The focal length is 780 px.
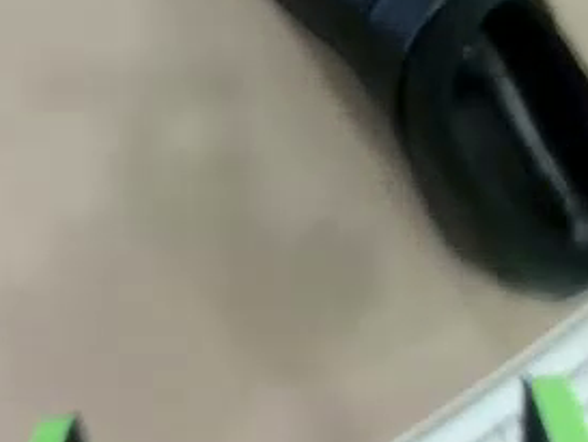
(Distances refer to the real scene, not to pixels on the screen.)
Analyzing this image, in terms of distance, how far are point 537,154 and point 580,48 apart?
0.111m

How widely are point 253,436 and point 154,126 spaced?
14.4 cm

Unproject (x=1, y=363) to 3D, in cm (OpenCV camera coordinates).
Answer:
(-12.5, 6.1, 31.6)

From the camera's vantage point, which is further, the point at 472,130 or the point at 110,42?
the point at 110,42

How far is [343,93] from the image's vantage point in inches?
13.38

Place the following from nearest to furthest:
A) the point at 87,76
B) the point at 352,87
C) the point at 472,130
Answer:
the point at 472,130 < the point at 87,76 < the point at 352,87

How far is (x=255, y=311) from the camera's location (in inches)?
13.33

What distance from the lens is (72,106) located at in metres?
0.315

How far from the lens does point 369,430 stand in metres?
0.356

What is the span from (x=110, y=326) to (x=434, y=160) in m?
0.154

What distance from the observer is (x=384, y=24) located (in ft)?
0.871

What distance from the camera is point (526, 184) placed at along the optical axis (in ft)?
0.927

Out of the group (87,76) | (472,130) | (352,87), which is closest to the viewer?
(472,130)

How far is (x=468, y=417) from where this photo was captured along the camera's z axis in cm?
51.9

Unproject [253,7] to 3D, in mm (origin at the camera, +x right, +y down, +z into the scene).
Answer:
(-18, -92, 328)

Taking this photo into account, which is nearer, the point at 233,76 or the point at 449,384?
the point at 233,76

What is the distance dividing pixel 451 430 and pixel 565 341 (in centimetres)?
10.3

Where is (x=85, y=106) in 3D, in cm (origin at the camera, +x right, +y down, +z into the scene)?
(-8.7, -4.7, 31.6)

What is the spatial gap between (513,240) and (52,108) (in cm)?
19.1

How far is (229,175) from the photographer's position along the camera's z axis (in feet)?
1.088

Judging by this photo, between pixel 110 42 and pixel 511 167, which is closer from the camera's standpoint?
pixel 511 167

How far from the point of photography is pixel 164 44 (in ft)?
1.055

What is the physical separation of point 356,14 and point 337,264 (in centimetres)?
11.7
